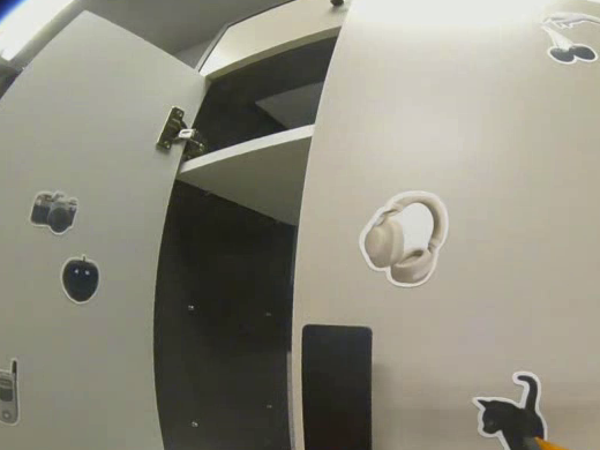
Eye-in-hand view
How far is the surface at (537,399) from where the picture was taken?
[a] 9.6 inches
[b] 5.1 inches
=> b
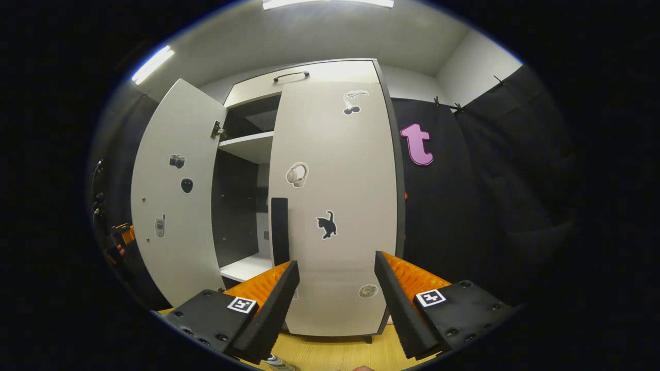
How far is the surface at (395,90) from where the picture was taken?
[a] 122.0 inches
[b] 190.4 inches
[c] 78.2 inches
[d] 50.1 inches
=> d
